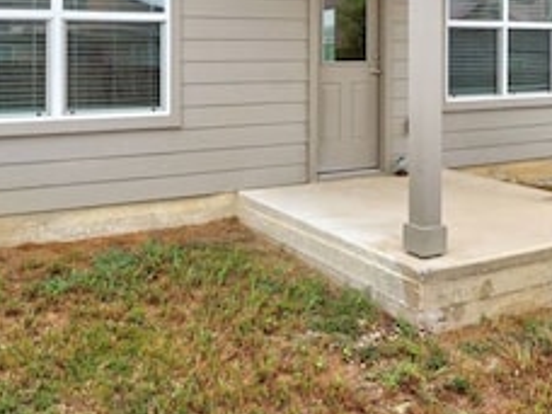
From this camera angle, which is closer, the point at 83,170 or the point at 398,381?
the point at 398,381

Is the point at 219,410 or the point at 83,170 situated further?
the point at 83,170

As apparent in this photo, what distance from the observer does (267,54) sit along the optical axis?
5.48 m

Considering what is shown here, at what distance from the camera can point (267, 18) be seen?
17.8 feet

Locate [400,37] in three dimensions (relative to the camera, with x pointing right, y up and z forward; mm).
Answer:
(1184, 1623, 6054)

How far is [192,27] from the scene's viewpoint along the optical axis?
512cm

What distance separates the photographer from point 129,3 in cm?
489

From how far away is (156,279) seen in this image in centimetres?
432

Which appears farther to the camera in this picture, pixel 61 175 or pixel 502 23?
pixel 502 23

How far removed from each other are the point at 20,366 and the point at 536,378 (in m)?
2.42

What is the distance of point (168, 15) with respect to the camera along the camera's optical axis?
16.5 ft

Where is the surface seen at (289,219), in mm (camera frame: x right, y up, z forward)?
(94, -55, 4834)

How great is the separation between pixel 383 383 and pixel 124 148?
113 inches

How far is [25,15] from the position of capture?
15.0 feet

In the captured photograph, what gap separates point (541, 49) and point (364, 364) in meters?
5.11

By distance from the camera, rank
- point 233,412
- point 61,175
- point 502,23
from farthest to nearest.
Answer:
point 502,23
point 61,175
point 233,412

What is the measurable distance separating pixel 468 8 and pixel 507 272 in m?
3.61

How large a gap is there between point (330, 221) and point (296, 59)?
172 cm

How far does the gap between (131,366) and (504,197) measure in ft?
11.1

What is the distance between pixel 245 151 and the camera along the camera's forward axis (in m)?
5.60

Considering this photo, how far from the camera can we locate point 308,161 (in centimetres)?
585

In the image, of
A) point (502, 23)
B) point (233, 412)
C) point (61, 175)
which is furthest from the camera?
point (502, 23)

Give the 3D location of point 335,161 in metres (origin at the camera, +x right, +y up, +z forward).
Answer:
(0.55, 0.46, 6.10)
